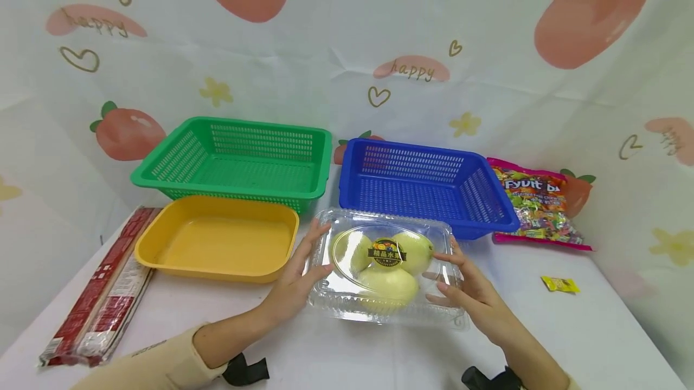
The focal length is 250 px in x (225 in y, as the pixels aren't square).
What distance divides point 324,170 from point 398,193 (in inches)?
8.68

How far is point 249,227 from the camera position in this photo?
515 millimetres

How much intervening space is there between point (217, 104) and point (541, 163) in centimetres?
84.7

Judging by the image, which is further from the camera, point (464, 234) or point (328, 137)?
point (328, 137)

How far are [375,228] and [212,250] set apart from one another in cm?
31.4

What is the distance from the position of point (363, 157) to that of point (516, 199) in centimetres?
38.1

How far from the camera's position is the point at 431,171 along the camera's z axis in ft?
2.223

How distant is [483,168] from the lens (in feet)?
1.981

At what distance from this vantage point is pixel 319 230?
34.5 centimetres

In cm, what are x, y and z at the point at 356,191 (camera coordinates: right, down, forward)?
(1.4, -1.0, 62.7)

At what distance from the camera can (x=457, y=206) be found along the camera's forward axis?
0.630 metres

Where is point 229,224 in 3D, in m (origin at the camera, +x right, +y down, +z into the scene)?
(-0.247, 0.067, 0.513)

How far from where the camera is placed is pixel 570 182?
652 mm

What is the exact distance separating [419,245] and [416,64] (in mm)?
405

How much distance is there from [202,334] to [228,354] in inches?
1.59

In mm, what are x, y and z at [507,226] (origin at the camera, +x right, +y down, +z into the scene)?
(289, 65, 467)

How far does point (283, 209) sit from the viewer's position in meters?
0.553

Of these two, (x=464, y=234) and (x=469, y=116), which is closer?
(x=464, y=234)

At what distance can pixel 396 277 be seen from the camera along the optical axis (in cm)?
35.0

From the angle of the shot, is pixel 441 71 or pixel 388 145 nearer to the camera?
pixel 441 71

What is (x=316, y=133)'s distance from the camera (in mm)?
626
